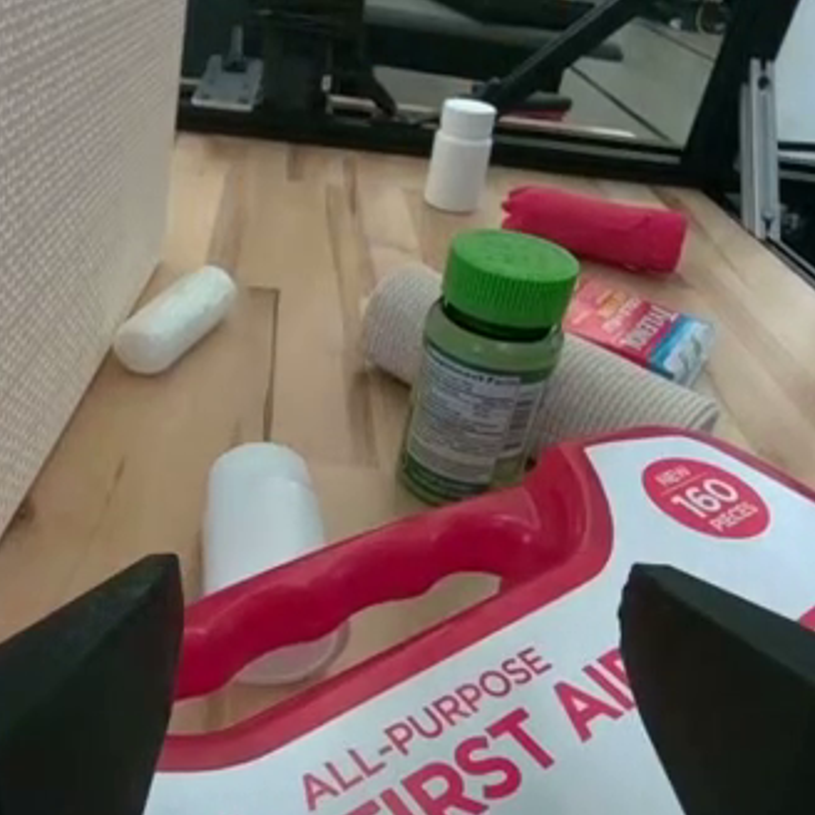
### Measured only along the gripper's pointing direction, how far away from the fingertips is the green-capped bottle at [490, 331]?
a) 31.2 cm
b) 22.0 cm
b

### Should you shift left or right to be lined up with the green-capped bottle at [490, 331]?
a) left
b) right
b

